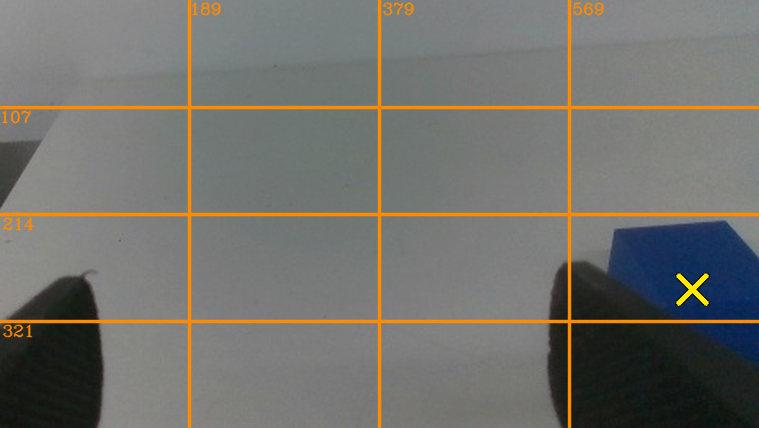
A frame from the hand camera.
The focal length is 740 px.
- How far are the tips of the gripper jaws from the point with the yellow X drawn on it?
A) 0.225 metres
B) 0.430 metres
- A)
